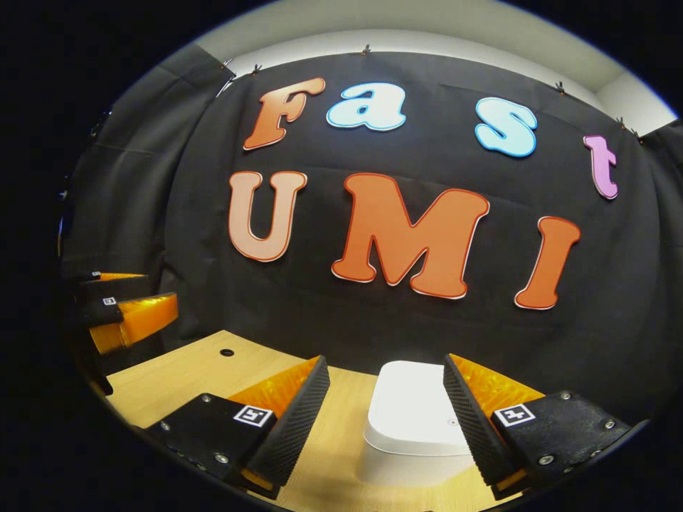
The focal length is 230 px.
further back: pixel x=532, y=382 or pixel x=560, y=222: pixel x=532, y=382
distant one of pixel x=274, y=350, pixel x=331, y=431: pixel x=274, y=350
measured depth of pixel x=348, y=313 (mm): 606
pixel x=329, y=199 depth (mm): 562
